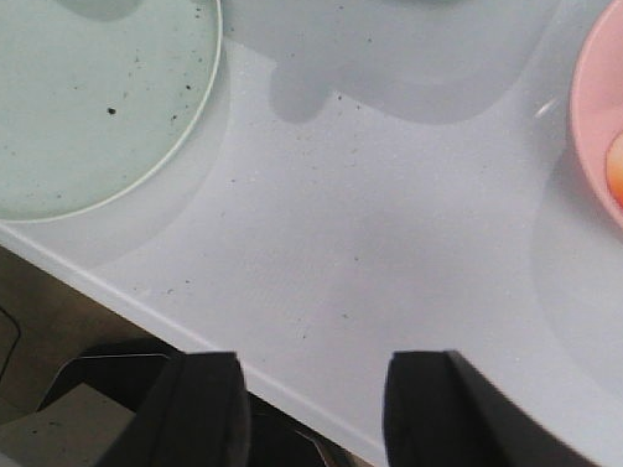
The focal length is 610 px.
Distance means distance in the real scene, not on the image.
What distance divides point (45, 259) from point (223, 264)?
0.304 feet

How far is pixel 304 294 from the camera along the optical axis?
0.29 m

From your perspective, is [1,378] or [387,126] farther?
[1,378]

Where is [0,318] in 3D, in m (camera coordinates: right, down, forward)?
(-0.569, 0.156, 1.115)

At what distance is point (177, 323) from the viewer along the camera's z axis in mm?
291

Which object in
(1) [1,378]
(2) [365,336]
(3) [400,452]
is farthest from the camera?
(1) [1,378]

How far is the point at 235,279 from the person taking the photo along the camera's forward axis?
0.29 meters

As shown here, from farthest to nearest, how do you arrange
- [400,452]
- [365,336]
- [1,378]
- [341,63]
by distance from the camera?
[1,378] > [341,63] > [365,336] > [400,452]

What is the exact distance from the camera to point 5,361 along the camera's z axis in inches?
43.29

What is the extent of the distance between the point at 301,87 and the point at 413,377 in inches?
8.86

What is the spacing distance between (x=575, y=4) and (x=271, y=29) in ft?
0.49

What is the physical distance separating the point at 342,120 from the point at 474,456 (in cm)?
23.3

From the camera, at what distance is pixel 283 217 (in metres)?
0.29

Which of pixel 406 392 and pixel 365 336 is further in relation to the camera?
pixel 365 336

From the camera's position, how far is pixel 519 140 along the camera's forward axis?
291mm

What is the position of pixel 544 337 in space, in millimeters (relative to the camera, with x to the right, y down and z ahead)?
(103, 46, 273)

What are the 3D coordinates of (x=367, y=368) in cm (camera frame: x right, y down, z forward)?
(2.5, 6.1, 27.8)

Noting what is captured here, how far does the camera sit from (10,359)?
1099mm

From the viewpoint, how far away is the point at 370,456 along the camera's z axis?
0.27 metres

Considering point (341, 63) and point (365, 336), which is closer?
point (365, 336)

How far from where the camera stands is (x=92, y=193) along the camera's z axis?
301mm

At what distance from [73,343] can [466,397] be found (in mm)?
1105

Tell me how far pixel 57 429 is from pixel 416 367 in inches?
30.43
